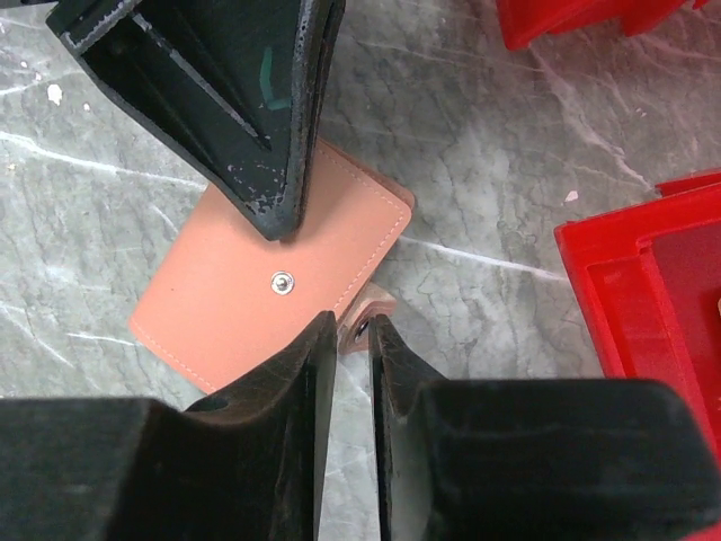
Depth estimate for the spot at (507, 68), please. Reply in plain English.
Roughly 18.0 centimeters.

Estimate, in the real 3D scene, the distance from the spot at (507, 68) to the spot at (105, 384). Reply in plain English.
Around 22.3 centimeters.

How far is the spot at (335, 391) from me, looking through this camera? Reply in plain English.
Roughly 19.4 centimeters.

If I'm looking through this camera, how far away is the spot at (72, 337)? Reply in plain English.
Maybe 19.9 centimeters.

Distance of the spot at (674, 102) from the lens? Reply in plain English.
The spot at (674, 102) sits about 17.7 centimeters away.

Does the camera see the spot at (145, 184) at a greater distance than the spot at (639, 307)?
yes

